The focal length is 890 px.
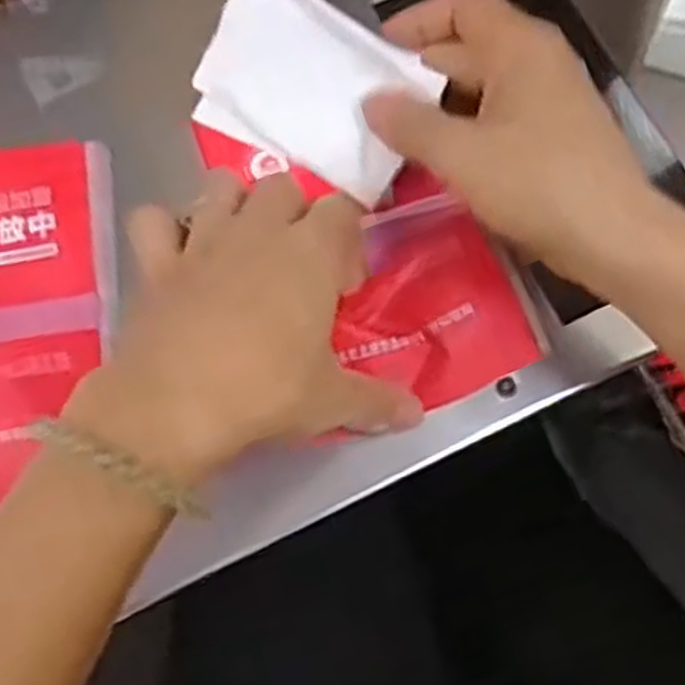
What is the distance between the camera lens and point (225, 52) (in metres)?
0.386

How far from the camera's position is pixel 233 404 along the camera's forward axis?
0.855ft

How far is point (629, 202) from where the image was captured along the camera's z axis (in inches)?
11.86

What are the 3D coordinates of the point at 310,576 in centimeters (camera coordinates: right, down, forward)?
(-2.0, 14.5, 56.3)

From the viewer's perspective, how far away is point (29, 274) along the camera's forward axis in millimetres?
383

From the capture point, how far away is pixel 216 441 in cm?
25.5

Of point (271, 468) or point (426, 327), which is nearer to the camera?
point (426, 327)

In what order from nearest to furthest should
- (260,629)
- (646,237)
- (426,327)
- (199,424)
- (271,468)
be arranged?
(199,424) < (646,237) < (426,327) < (271,468) < (260,629)

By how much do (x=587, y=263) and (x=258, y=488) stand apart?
21.7 cm

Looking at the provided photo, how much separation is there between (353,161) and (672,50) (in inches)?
5.93

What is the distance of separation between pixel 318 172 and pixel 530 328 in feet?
0.372

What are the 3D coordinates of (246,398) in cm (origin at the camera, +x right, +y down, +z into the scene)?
(-2.8, 1.6, 26.4)

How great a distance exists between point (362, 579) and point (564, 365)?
0.224 m

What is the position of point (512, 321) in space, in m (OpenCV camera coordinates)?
(0.071, -0.009, 0.373)

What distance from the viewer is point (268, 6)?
37.1 cm

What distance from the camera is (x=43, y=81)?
1.356 ft

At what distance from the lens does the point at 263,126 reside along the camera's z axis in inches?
15.35

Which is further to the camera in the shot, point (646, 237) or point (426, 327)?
point (426, 327)

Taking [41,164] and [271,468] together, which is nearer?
[41,164]

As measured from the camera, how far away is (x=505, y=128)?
0.316 meters

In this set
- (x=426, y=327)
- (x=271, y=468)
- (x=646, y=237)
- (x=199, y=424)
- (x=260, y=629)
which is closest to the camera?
(x=199, y=424)

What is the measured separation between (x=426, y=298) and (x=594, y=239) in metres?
0.085
